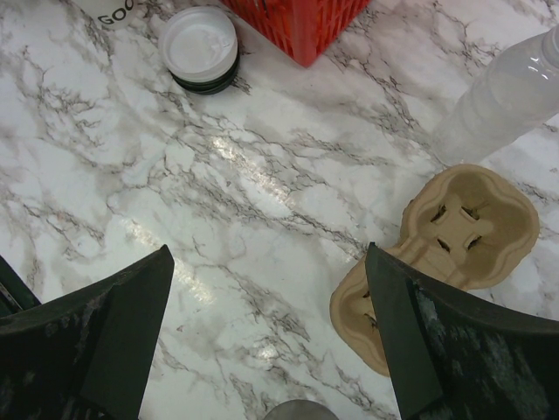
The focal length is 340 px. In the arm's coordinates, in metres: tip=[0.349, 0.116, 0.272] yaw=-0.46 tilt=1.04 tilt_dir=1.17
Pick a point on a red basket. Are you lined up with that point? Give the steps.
Red basket: pixel (301, 26)
Spot straight below the gripper: (299, 265)
Offset right in the picture ~ 0.012 m
Offset up in the picture ~ 0.227 m
Picture right, in the arm's axes = (cos(yaw), sin(yaw)) = (cos(-0.46), sin(-0.46)) = (0.896, -0.444)
Picture up, in the arm's axes = (-sin(yaw), cos(yaw)) = (0.444, 0.896)
Move = offset right * picture right + offset up * picture up = 0.012 * (0.896, -0.444) + 0.227 * (0.444, 0.896) = (0.112, 0.198) m
New position = tip + move = (0.349, 0.116) + (0.112, 0.198) = (0.461, 0.314) m
Distance to move = sqrt(0.112**2 + 0.198**2) = 0.227 m
Lined up (within 0.02 m)? 0.227 >= 0.02, so no
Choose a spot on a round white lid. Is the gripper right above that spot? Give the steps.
Round white lid: pixel (198, 45)
Spot straight below the gripper: (299, 265)
Offset right in the picture ~ -0.115 m
Offset up in the picture ~ 0.261 m
Picture right, in the arm's axes = (cos(yaw), sin(yaw)) = (cos(-0.46), sin(-0.46)) = (0.896, -0.444)
Picture up, in the arm's axes = (-sin(yaw), cos(yaw)) = (0.444, 0.896)
Move = offset right * picture right + offset up * picture up = -0.115 * (0.896, -0.444) + 0.261 * (0.444, 0.896) = (0.013, 0.285) m
New position = tip + move = (0.349, 0.116) + (0.013, 0.285) = (0.362, 0.401) m
Distance to move = sqrt(0.013**2 + 0.285**2) = 0.285 m
Lined up (within 0.02 m)? 0.285 >= 0.02, so no
